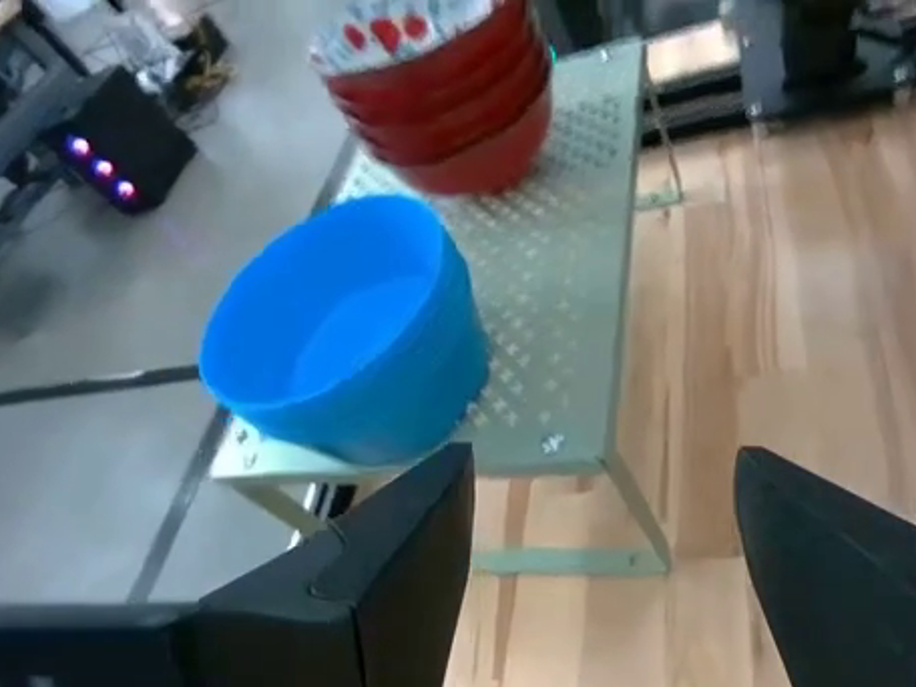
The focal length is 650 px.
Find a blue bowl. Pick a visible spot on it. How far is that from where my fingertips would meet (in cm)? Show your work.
Where the fingertips would meet: at (617, 481), depth ≈ 11.0 cm
Blue bowl: at (358, 288), depth ≈ 33.6 cm
Forward = object depth − fingertip depth = 33.6 − 11.0 = 22.6 cm
Right of the fingertips ≈ -11.3 cm
Down from the fingertips ≈ -6.0 cm
Distance = √(forward² + right² + down²) = √(22.6² + (-11.3)² + (-6.0)²) = 26.0 cm
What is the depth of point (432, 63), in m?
0.307
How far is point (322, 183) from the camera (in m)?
2.588
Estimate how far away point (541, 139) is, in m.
0.386
